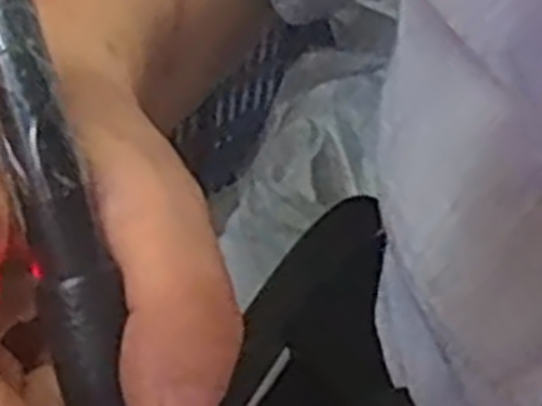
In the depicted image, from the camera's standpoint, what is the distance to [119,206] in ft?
0.618

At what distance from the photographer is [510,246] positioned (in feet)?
0.816

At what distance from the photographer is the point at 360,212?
43.6 cm

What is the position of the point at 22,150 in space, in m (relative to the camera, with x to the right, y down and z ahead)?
(-0.045, -0.010, 0.179)

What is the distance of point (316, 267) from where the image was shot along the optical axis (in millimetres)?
430

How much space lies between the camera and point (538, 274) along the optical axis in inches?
9.58

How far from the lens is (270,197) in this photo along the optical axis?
2.313 feet

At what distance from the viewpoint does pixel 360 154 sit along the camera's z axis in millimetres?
892

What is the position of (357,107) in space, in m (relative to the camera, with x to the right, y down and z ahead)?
(0.070, -0.078, 0.860)

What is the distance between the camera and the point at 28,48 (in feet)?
0.589

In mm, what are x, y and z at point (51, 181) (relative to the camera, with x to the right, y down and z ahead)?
(-40, -4, 178)

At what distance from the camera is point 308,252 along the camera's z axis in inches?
17.27
